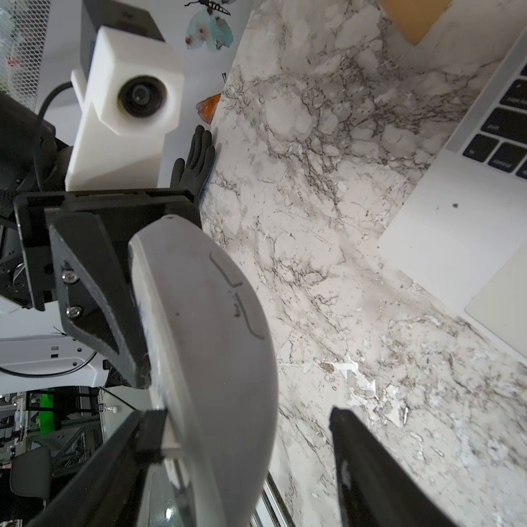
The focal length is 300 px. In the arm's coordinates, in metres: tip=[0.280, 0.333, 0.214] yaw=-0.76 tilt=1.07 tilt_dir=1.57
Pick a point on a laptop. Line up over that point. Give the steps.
Laptop: at (519, 231)
Where the gripper would land: (249, 432)
Gap right in the picture ≈ 0.049 m
Gap up in the picture ≈ 0.094 m
Picture right, in the arm's axes = (cos(yaw), sin(yaw)) = (cos(-0.76), sin(-0.76)) = (0.725, -0.689)
Picture up, in the arm's axes = (-sin(yaw), cos(yaw)) = (0.689, 0.725)
Move = gap right × picture right + gap up × picture up = 0.049 × (0.725, -0.689) + 0.094 × (0.689, 0.725) = (0.100, 0.034) m
Target = tip + move = (0.280, 0.333) + (0.100, 0.034) = (0.380, 0.367) m
Distance to move = √(0.100² + 0.034²) = 0.106 m
Already lined up (within 0.02 m)? 0.106 ≥ 0.02, so no
